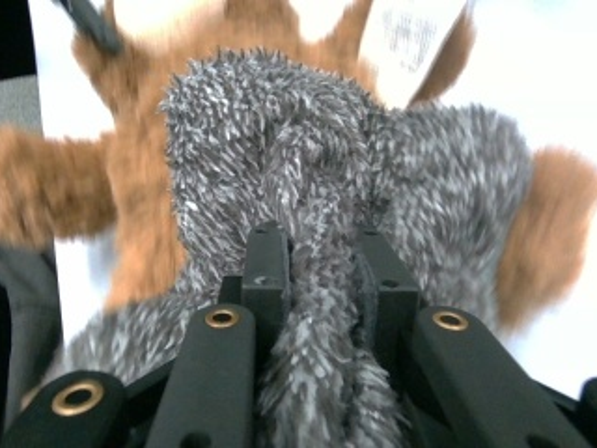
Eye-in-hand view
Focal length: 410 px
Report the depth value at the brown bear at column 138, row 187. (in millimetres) 182
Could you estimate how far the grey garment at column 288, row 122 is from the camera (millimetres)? 138
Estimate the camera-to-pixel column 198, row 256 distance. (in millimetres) 126
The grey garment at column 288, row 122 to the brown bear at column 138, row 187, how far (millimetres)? 84
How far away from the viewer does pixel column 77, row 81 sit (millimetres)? 343
